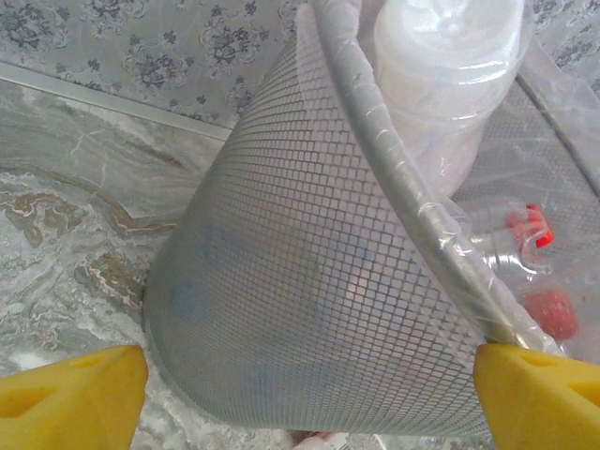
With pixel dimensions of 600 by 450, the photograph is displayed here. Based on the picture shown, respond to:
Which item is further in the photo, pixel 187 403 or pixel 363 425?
pixel 187 403

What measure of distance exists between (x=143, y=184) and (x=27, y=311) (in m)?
0.15

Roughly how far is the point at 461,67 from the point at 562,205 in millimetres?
174

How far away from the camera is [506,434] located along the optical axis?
0.08 meters

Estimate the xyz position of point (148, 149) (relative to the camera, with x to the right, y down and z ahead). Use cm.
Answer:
(-16.5, -8.0, 38.7)

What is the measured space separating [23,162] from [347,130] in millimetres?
326

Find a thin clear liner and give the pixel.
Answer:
[441, 234]

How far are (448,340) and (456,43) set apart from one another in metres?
0.10

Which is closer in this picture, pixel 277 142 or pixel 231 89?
pixel 277 142

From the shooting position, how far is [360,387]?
0.14 m

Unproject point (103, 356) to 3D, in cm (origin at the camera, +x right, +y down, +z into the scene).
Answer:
(-4.5, 2.9, 8.2)

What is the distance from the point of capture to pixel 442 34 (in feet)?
0.43

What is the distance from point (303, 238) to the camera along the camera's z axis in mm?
127

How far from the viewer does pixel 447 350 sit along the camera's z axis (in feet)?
0.35

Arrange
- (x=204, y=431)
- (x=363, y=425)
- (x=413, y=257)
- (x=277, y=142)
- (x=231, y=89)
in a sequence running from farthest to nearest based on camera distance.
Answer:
1. (x=231, y=89)
2. (x=204, y=431)
3. (x=363, y=425)
4. (x=277, y=142)
5. (x=413, y=257)

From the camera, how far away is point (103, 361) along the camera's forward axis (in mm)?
79

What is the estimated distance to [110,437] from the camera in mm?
78

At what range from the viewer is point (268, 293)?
0.15m
